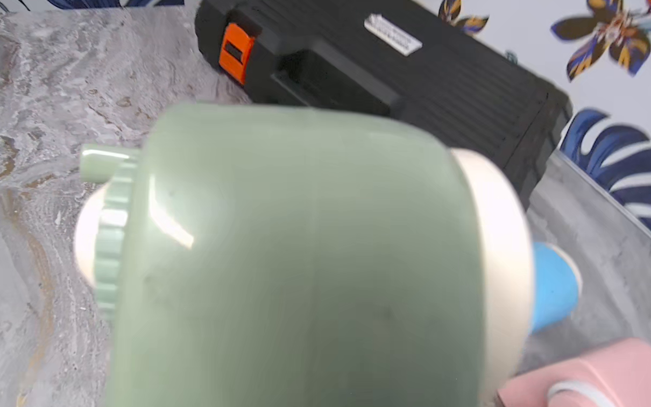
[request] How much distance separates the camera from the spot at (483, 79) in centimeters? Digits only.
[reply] 44.2
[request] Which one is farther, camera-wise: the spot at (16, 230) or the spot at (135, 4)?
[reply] spot at (135, 4)
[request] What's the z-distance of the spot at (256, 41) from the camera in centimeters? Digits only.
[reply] 36.1
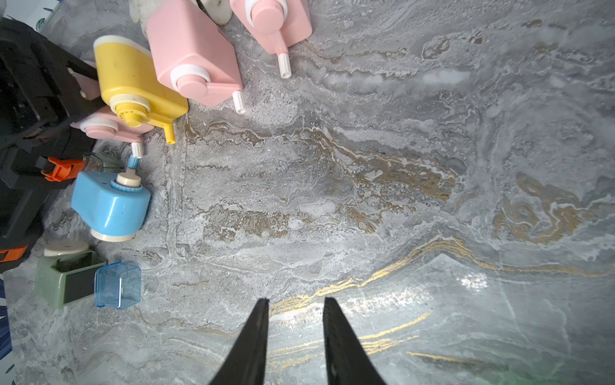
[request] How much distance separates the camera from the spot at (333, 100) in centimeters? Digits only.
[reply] 22.3
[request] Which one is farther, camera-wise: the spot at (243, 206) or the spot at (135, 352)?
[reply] spot at (135, 352)
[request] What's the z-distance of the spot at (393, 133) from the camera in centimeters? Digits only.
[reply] 20.2
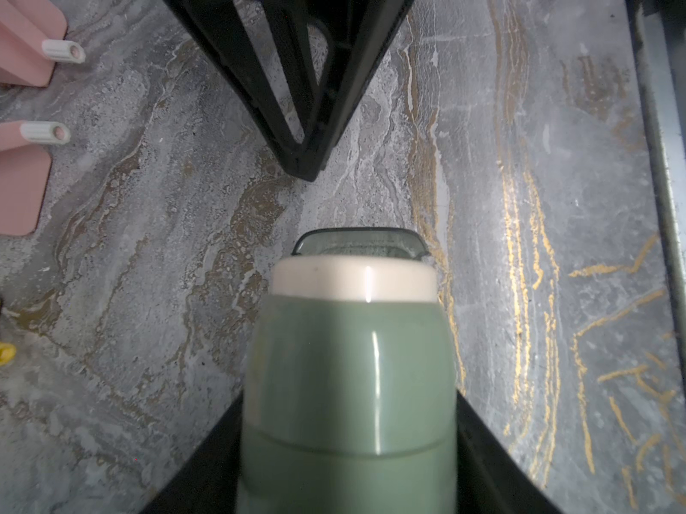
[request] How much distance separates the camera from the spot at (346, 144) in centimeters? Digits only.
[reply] 15.0
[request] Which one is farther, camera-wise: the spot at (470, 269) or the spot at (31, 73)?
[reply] spot at (31, 73)
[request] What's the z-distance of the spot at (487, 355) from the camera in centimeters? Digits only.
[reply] 12.9
